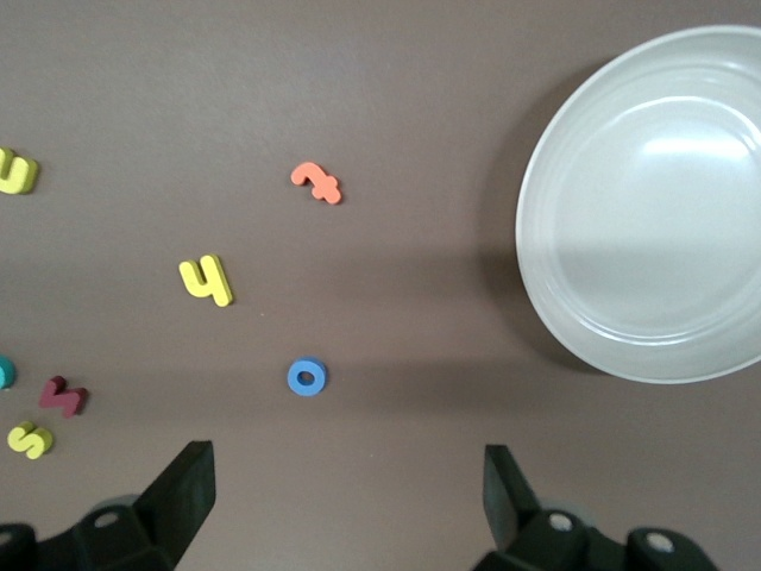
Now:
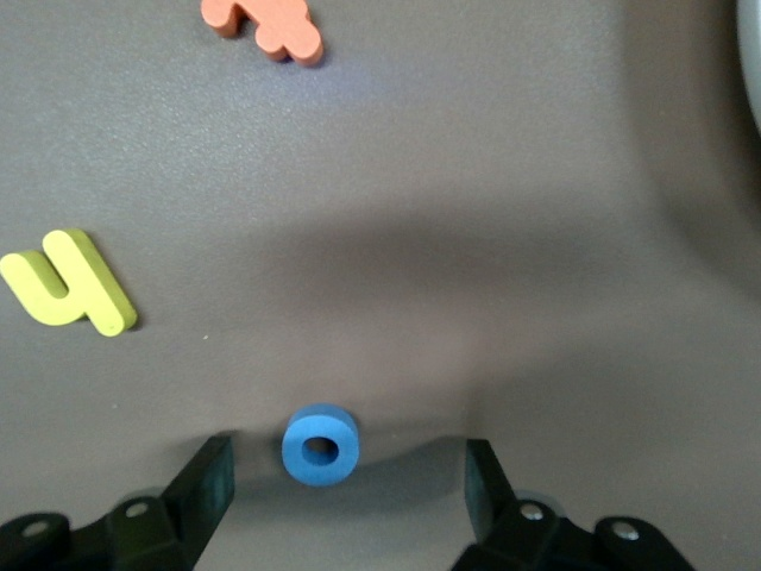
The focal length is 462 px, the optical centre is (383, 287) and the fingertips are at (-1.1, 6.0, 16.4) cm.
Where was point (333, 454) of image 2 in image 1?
[311, 381]
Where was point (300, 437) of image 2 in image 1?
[297, 370]
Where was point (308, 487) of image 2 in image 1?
[297, 395]
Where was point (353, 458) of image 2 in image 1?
[321, 384]
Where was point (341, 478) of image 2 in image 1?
[314, 393]
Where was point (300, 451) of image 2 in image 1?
[296, 377]
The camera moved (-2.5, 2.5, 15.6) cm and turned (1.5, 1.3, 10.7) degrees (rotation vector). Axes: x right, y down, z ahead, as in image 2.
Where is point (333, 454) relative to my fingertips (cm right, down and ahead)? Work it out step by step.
Match in image 1: (311, 381)
Lens distortion: small
Corrected for the turn = (311, 381) rotated by (-1.5, -1.3, -10.7) degrees = (320, 407)
Shift in y = 407 - 454 = -47 px
Pixels from centre = 407 - 287 = 120 px
Depth = (focal length × move down - pixels from centre × move ahead) / shift = (462 × 2.5 - 120 × 15.6) / (-47) = (1155 - 1872) / (-47) = -717 / (-47) = 15.3 cm
Right of the camera = (x - centre x) × depth / focal length = (333 - 383) × 15.3 / 462 = -1.7 cm
Down from the camera = (y - centre y) × depth / focal length = (454 - 287) × 15.3 / 462 = 5.5 cm
From the fingertips = (right, down, depth) - fingertips = (-1.7, 5.5, 15.3) - (-1.1, 6.0, 16.4) = (-0.6, -0.5, -1.1) cm
Would closing now pinch that exact spot? yes
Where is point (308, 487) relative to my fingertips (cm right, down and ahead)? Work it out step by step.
Match in image 1: (297, 395)
Lens distortion: small
Corrected for the turn = (297, 395) rotated by (-1.5, -1.3, -10.7) degrees = (308, 424)
Shift in y = 424 - 487 = -63 px
Pixels from centre = 424 - 287 = 137 px
Depth = (focal length × move down - pixels from centre × move ahead) / shift = (462 × 2.5 - 137 × 15.6) / (-63) = (1155 - 2137.2) / (-63) = -982.2 / (-63) = 15.6 cm
Right of the camera = (x - centre x) × depth / focal length = (308 - 383) × 15.6 / 462 = -2.5 cm
Down from the camera = (y - centre y) × depth / focal length = (487 - 287) × 15.6 / 462 = 6.8 cm
From the fingertips = (right, down, depth) - fingertips = (-2.5, 6.8, 15.6) - (-1.1, 6.0, 16.4) = (-1.4, 0.8, -0.8) cm
Would closing now pinch that exact spot? yes
